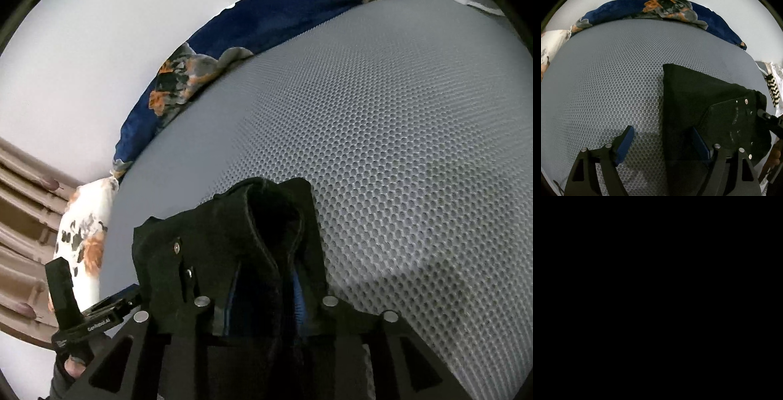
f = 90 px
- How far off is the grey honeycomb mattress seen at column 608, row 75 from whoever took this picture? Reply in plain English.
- Around 132 millimeters.
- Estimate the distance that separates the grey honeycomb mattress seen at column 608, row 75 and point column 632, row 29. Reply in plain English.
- It comes to 196 millimeters.
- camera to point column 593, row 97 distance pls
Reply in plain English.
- The depth is 113 millimeters.
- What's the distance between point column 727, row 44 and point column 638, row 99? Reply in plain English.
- Around 484 millimeters.
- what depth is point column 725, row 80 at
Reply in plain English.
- Estimated at 177 millimeters.
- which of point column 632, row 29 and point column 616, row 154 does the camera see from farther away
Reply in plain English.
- I'd go with point column 632, row 29.
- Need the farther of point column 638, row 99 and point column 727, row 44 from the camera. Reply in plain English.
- The more distant is point column 727, row 44.
